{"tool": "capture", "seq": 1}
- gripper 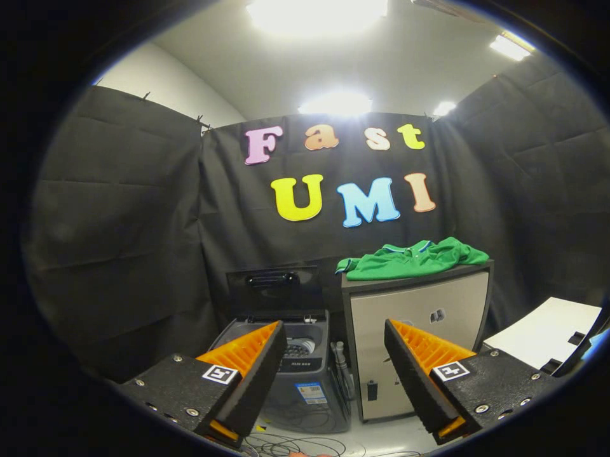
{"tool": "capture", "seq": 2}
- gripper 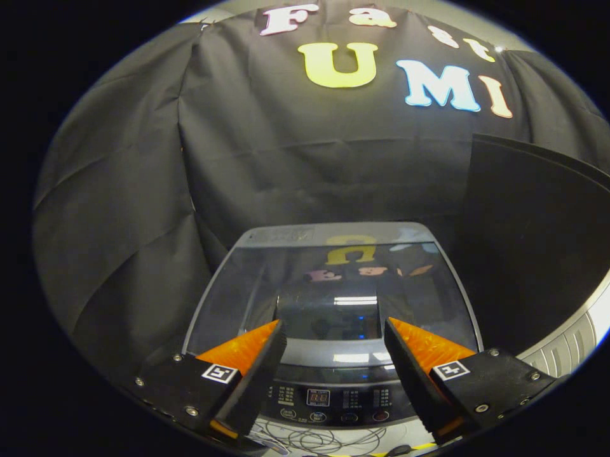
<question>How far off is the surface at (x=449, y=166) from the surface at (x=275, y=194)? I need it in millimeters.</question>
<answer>About 714mm</answer>
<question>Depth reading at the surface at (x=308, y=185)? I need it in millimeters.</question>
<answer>About 751mm</answer>
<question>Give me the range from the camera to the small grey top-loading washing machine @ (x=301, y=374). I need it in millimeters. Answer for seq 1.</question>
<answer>About 427mm</answer>
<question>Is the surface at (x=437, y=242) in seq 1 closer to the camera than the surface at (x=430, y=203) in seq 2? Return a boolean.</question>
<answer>False</answer>
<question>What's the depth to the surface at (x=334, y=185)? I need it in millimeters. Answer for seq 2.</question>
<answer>About 754mm</answer>
